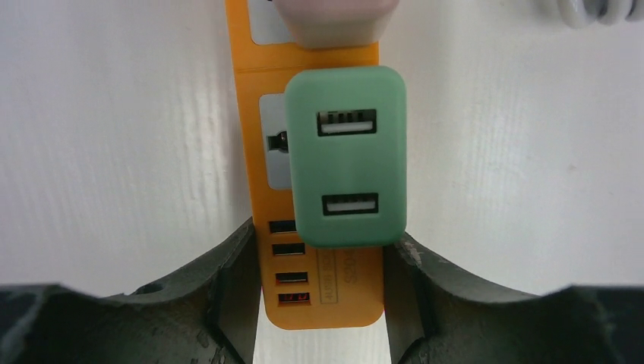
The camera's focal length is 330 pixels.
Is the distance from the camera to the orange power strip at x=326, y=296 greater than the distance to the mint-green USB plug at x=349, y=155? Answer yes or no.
yes

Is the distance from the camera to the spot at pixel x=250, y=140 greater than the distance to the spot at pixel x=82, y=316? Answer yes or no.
yes

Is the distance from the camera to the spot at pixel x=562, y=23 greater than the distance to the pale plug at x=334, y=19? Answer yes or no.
yes

